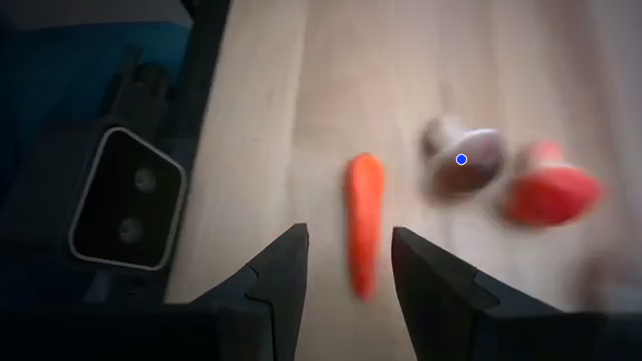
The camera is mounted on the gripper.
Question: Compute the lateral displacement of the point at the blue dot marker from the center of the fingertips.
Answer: 3.8 centimeters right

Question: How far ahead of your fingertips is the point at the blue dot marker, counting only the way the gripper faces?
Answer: 1.4 centimeters

